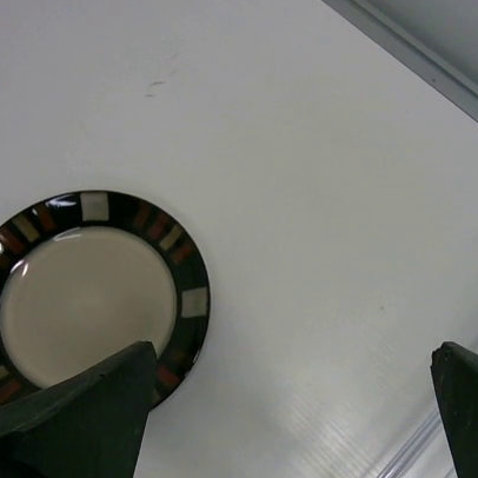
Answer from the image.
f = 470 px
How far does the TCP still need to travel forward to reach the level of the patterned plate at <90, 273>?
21.3 cm
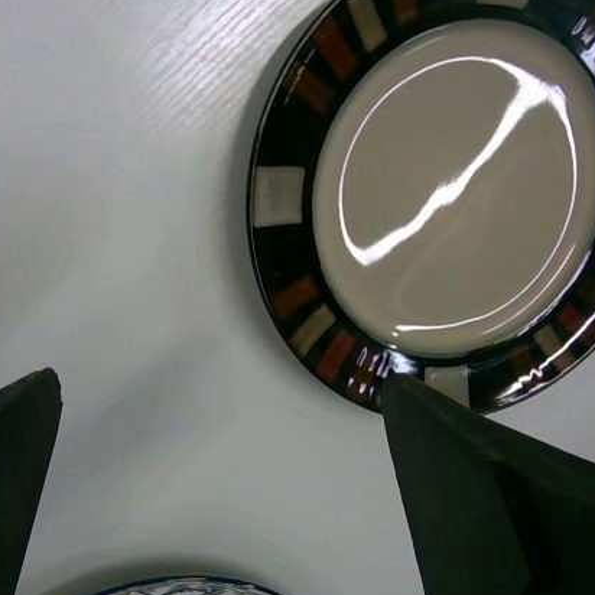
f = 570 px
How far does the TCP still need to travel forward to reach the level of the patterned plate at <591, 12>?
18.0 cm
